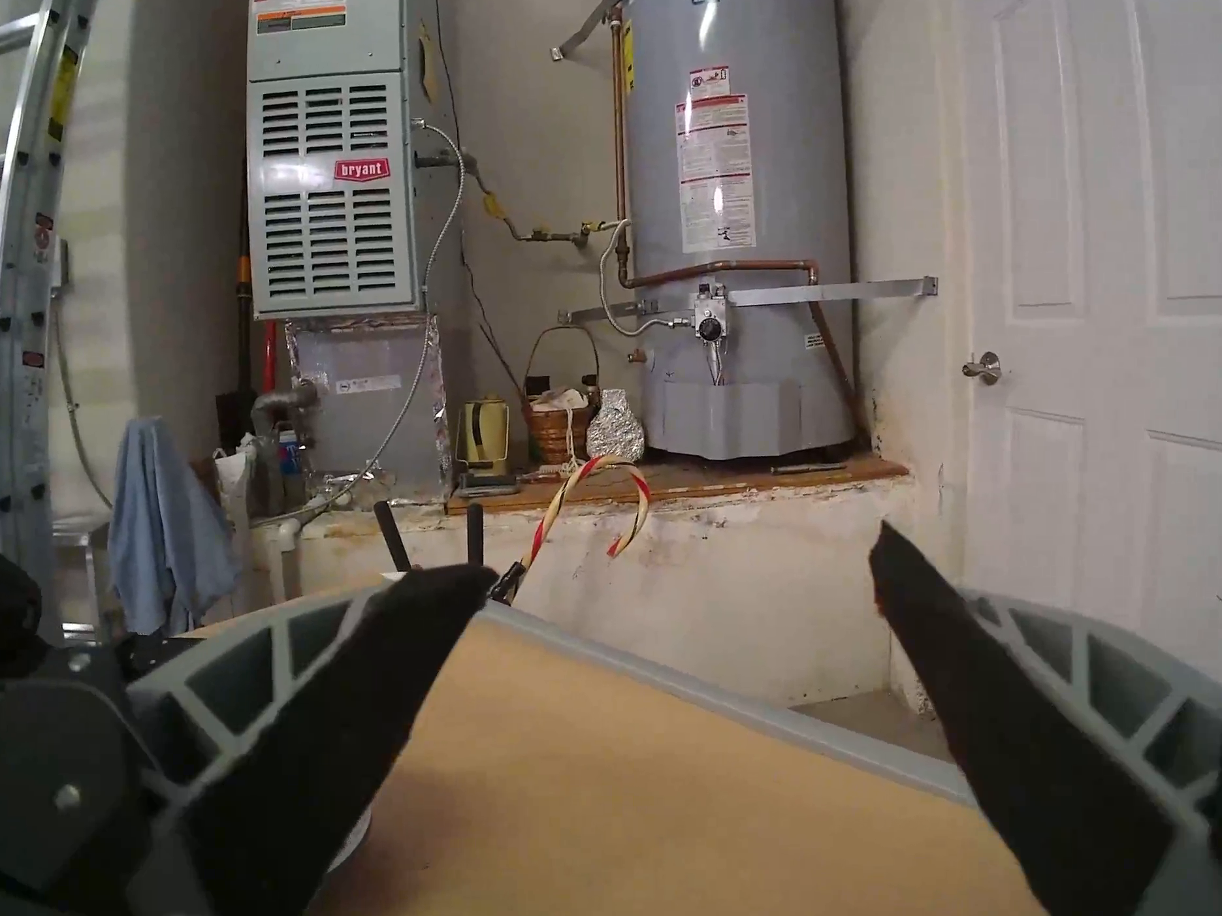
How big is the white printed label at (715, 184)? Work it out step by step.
Real size ~ 38.3 cm
Edges: (710, 96), (720, 249)
Size in pixels = sqrt((720 - 710)**2 + (249 - 96)**2) = 153 px
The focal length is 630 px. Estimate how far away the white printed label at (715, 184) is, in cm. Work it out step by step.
Distance = focal length * real size / size in pixels = 630 * 38.3 / 153 = 157.7 cm
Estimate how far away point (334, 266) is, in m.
1.29
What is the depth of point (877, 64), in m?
1.59
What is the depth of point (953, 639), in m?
0.09
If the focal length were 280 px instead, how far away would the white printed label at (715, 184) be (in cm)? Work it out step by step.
Distance = focal length * real size / size in pixels = 280 * 38.3 / 153 = 70.1 cm
